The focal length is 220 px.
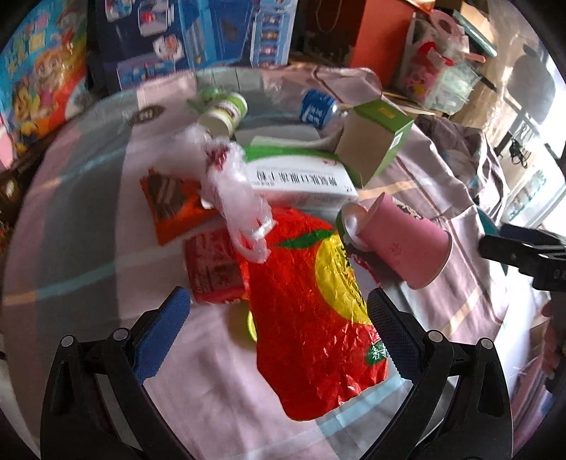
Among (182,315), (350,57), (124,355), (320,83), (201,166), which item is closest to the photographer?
(124,355)

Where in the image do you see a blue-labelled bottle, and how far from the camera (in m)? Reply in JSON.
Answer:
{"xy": [318, 105], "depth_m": 0.302}

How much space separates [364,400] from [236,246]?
176 millimetres

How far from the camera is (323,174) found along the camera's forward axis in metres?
0.227

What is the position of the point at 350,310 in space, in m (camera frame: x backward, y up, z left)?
(-0.119, -0.048, -0.044)

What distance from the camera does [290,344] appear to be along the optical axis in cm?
10.6

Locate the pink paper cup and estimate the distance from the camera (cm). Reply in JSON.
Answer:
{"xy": [406, 241], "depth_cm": 16.7}

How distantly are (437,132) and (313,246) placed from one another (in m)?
0.611

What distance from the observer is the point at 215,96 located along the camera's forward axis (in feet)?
1.044

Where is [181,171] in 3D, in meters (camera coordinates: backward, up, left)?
(-0.169, 0.050, 0.081)

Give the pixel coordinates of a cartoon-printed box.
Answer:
[42, 71]

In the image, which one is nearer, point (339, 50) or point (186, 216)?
point (186, 216)

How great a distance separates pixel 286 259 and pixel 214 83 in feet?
1.413

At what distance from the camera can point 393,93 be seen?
21.14 inches

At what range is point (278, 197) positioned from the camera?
20.4cm

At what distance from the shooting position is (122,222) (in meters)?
0.203

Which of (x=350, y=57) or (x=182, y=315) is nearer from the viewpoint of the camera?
(x=182, y=315)

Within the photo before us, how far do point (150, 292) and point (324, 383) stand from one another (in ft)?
0.534

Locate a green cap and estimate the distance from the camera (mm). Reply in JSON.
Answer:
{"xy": [226, 113], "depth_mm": 256}

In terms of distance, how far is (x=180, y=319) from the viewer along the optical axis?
95 millimetres

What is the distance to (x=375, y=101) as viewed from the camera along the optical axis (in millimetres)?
237
